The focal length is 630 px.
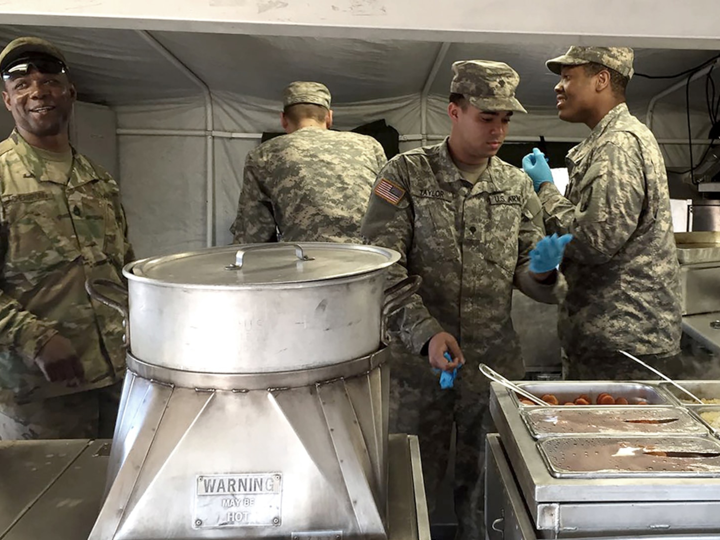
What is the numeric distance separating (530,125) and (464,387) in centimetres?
325

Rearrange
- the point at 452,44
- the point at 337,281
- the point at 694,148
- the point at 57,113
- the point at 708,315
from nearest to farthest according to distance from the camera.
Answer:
the point at 337,281 < the point at 57,113 < the point at 708,315 < the point at 452,44 < the point at 694,148

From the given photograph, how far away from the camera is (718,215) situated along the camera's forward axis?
12.5ft

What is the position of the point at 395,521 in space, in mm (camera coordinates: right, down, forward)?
(55, 382, 948)

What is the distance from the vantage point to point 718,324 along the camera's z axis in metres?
2.37

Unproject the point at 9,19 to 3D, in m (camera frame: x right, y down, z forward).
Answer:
(-0.52, -0.38, 0.95)

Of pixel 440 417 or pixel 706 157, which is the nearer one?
pixel 440 417

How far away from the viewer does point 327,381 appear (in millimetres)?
911

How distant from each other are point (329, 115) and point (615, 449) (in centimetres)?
223

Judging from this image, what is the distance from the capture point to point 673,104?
4.58 m

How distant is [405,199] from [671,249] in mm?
943

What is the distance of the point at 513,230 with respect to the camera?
2.02 m

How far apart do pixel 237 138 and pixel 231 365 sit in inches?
159

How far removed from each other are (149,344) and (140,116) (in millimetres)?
4136

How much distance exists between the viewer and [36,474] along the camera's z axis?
117cm

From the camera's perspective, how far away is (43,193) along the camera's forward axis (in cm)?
183

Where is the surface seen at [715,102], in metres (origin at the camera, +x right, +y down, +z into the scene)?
(2.54, -1.20, 4.39)

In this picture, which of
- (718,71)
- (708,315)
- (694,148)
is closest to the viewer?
(708,315)

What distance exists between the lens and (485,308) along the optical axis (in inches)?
78.1

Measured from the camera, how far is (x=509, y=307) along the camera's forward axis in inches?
80.0

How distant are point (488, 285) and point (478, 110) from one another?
0.55 metres

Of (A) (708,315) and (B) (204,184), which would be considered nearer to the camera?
(A) (708,315)

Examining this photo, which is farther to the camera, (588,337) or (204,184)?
(204,184)
